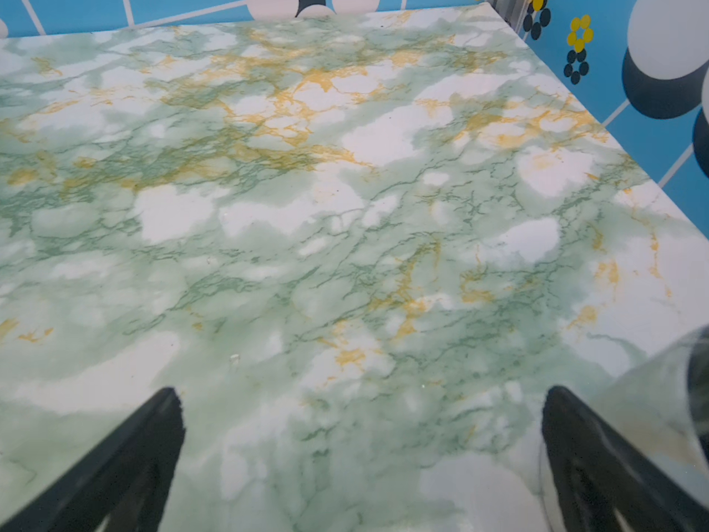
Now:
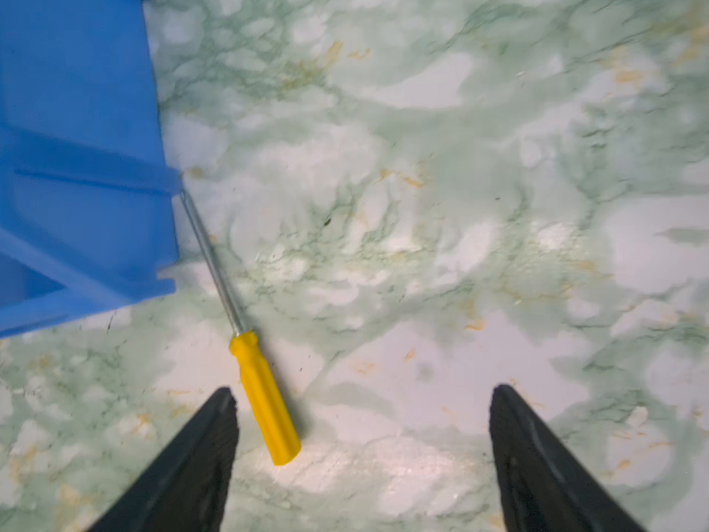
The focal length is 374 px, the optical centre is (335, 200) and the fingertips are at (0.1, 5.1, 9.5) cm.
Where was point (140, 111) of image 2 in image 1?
out of view
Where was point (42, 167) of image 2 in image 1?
out of view
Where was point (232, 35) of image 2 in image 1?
out of view
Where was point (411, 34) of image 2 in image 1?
[113, 309]
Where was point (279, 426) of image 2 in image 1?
out of view
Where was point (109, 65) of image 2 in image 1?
out of view
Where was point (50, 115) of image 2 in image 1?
out of view
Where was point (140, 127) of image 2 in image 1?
out of view
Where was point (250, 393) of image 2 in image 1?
out of view
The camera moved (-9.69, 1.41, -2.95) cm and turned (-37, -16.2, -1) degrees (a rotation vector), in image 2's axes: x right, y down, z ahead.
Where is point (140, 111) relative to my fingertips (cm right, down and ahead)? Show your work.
Same point in image 1: out of view, so can't triangulate
Estimated depth ~ 23.7 cm
Right of the camera ~ -12.5 cm
Down from the camera ~ -5.2 cm
From the fingertips = (right, down, depth) - fingertips = (-12.5, -5.2, 23.7) - (0.1, 5.1, 9.5) = (-12.6, -10.3, 14.2) cm
Between the fingers? no
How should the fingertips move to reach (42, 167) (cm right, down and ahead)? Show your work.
Same point in image 1: out of view, so can't triangulate
Estimated depth ~ 15.9 cm
Right of the camera ~ -12.6 cm
Down from the camera ~ -1.3 cm
From the fingertips = (right, down, depth) - fingertips = (-12.6, -1.3, 15.9) - (0.1, 5.1, 9.5) = (-12.7, -6.4, 6.4) cm
Between the fingers? no
